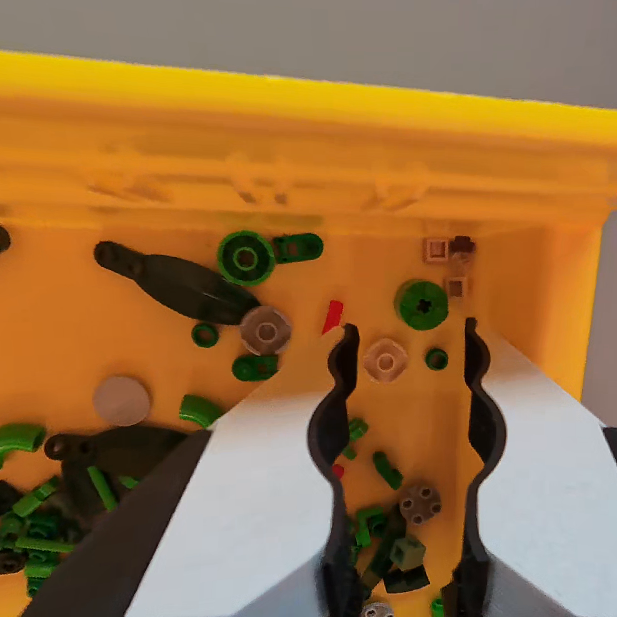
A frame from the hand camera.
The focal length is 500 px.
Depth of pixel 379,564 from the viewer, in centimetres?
17.3
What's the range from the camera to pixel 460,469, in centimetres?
17.0
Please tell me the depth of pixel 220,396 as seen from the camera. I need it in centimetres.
17.0
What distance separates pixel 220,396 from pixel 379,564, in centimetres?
8.4
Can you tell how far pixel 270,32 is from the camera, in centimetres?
15.8
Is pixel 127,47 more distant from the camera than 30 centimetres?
No
